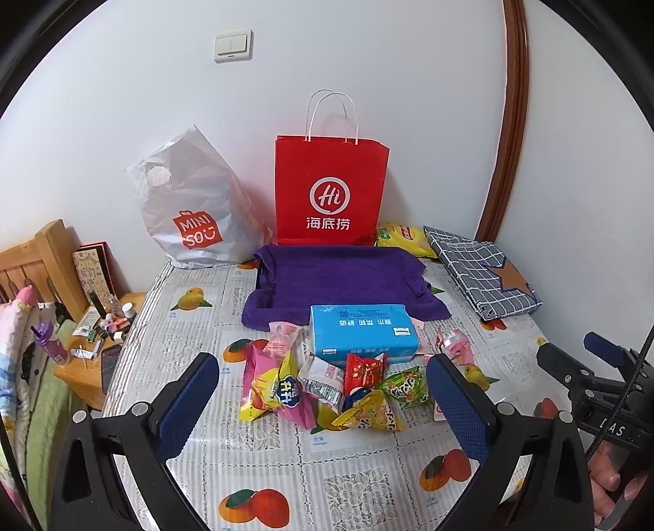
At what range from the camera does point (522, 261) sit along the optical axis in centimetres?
58.5

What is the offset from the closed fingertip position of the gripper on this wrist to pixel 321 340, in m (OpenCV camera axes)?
(-0.001, 0.042, 0.205)

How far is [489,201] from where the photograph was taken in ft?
2.200

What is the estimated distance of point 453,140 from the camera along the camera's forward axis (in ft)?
1.832

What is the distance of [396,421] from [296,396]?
5.43 inches

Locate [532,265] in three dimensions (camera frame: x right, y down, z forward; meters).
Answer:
(0.619, -0.054, 0.545)

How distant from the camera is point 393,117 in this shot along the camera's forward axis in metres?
0.515

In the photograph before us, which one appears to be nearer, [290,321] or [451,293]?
[290,321]

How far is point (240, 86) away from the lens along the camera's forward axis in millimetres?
422

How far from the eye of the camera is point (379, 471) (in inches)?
9.44

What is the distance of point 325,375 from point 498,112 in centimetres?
86.4

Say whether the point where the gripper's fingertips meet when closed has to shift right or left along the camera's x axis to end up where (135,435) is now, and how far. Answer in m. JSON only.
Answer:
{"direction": "left", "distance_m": 0.055}

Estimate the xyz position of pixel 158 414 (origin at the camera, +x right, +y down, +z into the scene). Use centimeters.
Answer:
(-5.3, 4.2, 6.0)

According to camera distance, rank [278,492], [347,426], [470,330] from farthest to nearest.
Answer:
[470,330] → [347,426] → [278,492]

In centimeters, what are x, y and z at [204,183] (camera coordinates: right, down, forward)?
(-21.2, -18.3, 39.4)

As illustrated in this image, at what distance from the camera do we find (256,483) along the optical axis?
0.218 m

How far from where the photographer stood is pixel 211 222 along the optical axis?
46.2 centimetres

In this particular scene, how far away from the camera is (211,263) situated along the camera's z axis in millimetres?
534

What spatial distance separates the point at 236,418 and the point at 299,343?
160mm

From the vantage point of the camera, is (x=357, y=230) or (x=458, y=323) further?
(x=357, y=230)

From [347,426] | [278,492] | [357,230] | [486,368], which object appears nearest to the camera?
[278,492]

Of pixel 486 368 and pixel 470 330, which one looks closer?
pixel 486 368

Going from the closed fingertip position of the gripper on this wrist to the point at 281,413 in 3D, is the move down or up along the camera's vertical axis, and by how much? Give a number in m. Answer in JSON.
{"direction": "down", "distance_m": 0.126}

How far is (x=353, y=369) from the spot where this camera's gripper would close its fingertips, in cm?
19.8

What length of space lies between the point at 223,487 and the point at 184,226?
475 mm

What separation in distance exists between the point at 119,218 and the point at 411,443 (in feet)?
2.864

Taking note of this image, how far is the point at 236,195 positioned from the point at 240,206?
0.026 m
